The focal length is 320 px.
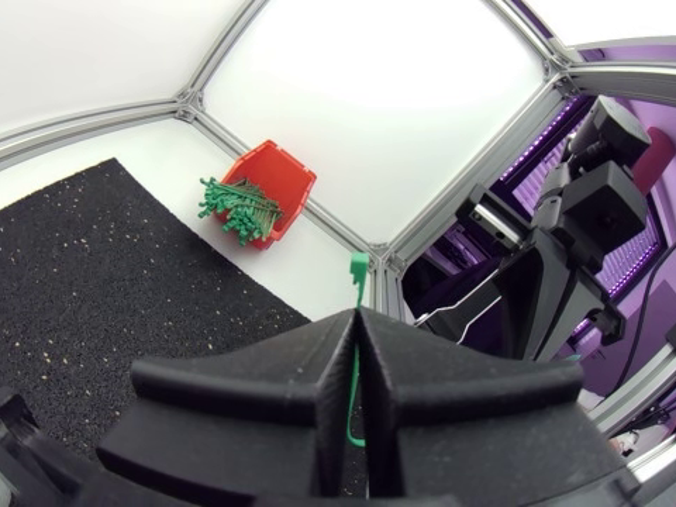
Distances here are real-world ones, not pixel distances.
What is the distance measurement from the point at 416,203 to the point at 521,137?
1.125 feet

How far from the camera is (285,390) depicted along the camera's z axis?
0.040 m

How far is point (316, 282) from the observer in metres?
0.654

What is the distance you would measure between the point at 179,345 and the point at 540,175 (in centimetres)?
288.9

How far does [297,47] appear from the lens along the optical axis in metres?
0.670

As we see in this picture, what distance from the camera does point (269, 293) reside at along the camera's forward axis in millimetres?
516

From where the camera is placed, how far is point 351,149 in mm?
786

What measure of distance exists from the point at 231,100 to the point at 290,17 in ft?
0.885

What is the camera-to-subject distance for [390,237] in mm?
890

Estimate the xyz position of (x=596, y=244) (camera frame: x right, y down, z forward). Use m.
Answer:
(0.170, -0.002, 0.161)

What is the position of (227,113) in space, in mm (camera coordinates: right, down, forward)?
(-303, -371, 765)

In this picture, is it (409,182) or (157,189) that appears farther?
(409,182)

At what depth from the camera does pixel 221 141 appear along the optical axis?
77.0 cm

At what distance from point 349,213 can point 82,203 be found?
2.171 feet

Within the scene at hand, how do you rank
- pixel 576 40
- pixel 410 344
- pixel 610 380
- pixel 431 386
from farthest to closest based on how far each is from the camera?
pixel 610 380 > pixel 576 40 > pixel 410 344 > pixel 431 386

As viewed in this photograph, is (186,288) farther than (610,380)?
No

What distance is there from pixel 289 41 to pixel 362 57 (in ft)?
0.625

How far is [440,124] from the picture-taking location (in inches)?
28.72

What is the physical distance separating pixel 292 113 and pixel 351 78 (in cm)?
17.5

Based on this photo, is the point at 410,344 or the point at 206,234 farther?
the point at 206,234

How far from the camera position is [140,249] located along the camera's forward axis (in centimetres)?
38.0

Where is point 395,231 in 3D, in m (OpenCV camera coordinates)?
(0.159, -0.060, 0.881)

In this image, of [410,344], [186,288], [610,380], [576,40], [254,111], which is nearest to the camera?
[410,344]
